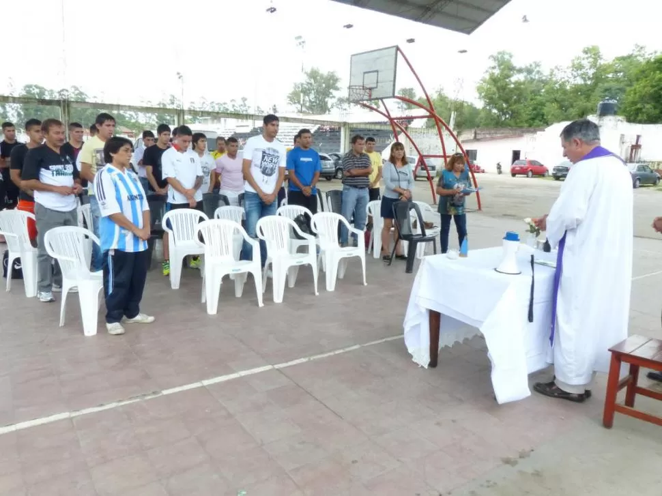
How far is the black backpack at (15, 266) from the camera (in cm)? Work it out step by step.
Opposite edges: (6, 249), (6, 277)
True size ≈ 30.5 cm
Size in pixels = 277 - 249 = 28 px
Focal length ≈ 480 px
Distance = focal length × true size / size in pixels = 480 × 30.5 / 28 = 522.9 cm
